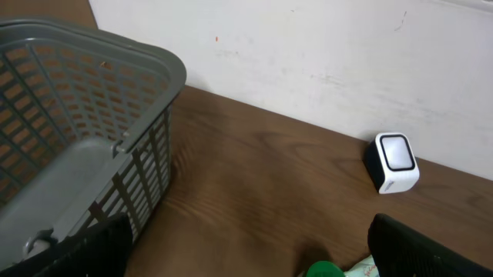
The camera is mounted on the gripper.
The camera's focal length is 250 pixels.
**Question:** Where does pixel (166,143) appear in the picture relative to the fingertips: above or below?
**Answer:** Above.

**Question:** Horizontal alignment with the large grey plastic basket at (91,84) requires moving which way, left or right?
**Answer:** Left.

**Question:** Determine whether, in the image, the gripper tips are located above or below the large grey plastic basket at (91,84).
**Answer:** Below.

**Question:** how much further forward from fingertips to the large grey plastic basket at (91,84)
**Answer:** 34.6cm.

